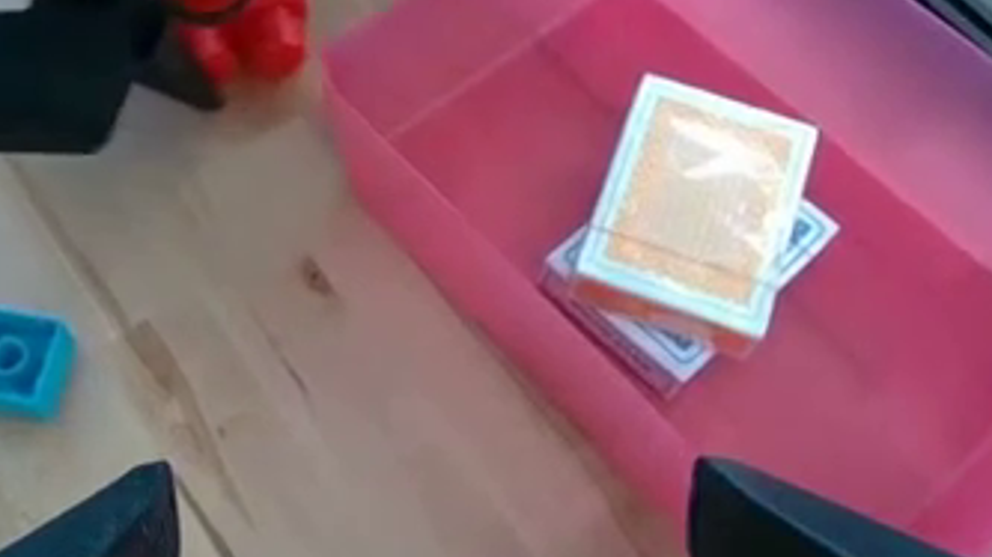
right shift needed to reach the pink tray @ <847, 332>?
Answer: Yes.
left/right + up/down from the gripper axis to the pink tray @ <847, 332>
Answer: Right by 16.9 cm, down by 6.2 cm.
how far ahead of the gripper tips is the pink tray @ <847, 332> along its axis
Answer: 24.5 cm.
